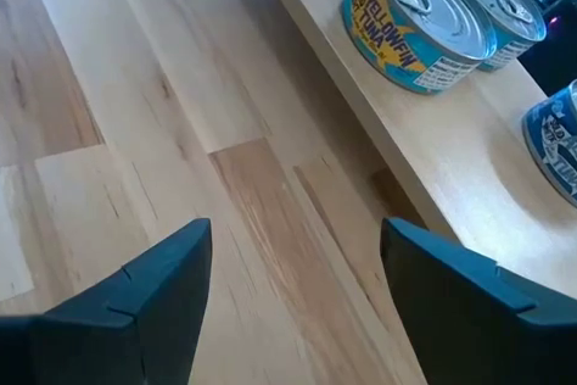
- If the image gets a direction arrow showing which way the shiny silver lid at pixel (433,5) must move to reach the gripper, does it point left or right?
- left
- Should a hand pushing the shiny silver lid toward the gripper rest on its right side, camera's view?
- yes
